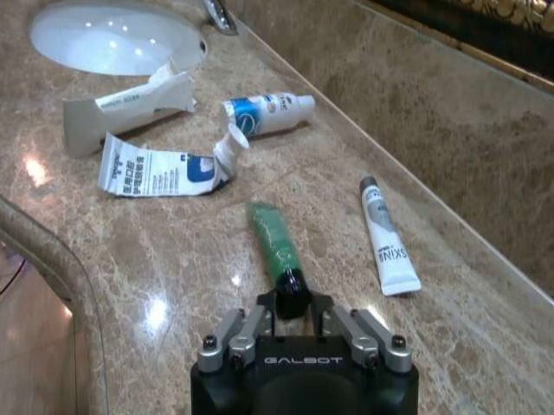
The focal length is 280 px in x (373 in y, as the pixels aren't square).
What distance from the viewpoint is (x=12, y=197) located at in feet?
0.832

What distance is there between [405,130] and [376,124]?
51 mm

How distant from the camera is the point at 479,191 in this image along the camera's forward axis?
1.029 ft

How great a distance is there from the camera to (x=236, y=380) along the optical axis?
0.390 feet

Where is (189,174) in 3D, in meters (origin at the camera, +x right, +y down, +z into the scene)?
(-0.097, -0.032, 0.302)

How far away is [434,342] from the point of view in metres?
0.227

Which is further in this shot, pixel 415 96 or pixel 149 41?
pixel 149 41

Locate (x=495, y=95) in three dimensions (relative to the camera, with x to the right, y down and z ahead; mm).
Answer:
(223, -92, 288)

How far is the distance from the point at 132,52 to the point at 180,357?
0.696 m

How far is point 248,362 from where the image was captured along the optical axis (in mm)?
129

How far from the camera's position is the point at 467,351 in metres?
0.227

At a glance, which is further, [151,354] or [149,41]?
[149,41]

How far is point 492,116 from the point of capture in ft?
0.964

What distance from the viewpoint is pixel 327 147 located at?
398 mm

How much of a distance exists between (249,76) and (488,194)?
1.297 ft

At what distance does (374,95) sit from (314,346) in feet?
1.165

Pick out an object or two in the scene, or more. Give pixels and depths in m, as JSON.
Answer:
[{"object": "small blue-labelled bottle", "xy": [268, 113], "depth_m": 0.369}, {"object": "counter", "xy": [199, 286], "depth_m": 0.226}, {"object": "white stick-like tube", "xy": [391, 251], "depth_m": 0.266}, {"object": "dark green bar", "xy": [272, 238], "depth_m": 0.242}, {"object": "flattened blue-and-white tube", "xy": [155, 169], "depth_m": 0.296}]
